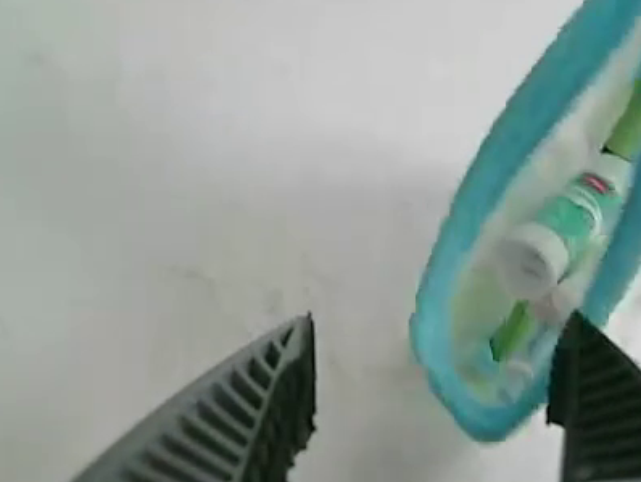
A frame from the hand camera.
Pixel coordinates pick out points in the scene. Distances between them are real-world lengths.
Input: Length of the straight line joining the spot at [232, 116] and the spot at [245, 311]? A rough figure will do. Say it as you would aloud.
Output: Five inches.
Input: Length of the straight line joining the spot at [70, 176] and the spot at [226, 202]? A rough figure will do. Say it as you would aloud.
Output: Four inches.
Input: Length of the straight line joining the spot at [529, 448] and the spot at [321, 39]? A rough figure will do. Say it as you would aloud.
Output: Eleven inches.
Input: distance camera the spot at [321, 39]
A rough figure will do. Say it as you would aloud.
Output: Nineteen inches.
